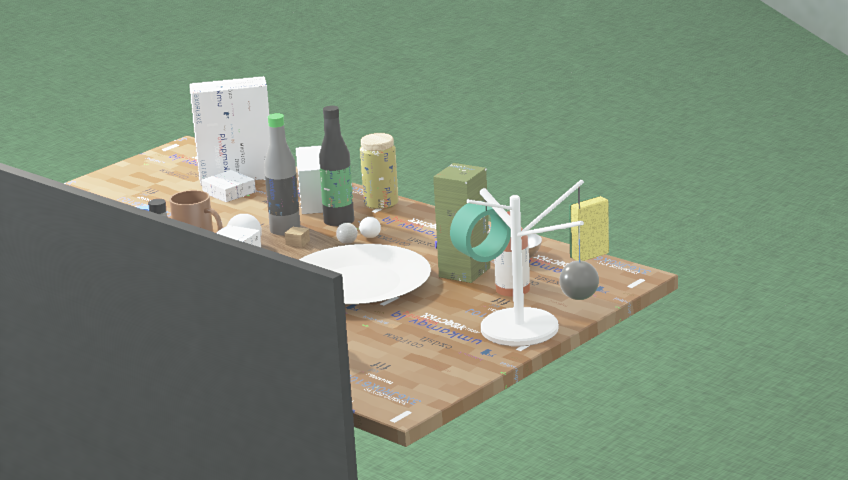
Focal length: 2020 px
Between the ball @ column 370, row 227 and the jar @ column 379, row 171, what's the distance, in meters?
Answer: 0.16
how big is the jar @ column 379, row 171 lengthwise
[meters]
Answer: 0.15
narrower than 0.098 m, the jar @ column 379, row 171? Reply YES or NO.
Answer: YES
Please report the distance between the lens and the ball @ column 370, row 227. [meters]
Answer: 3.82
